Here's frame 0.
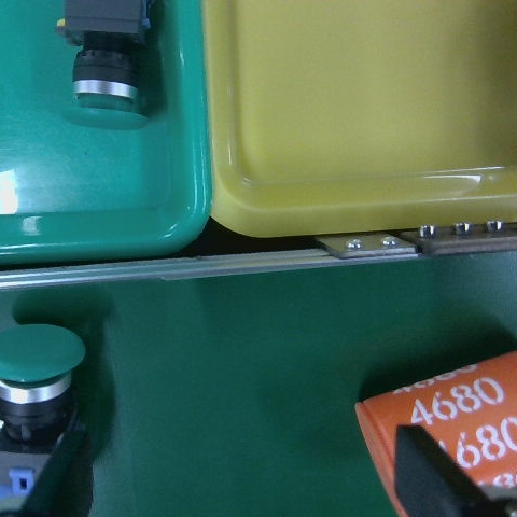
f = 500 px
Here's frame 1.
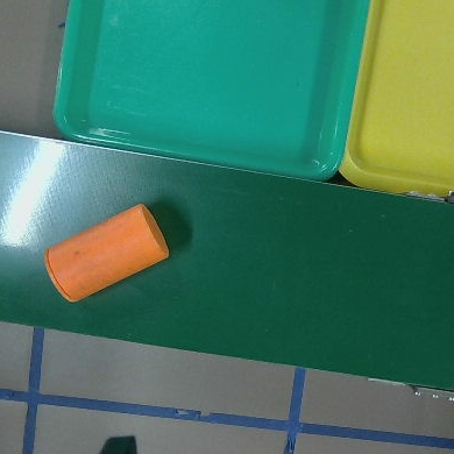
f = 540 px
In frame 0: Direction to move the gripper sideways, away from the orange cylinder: left.
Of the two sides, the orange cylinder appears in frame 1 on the left.
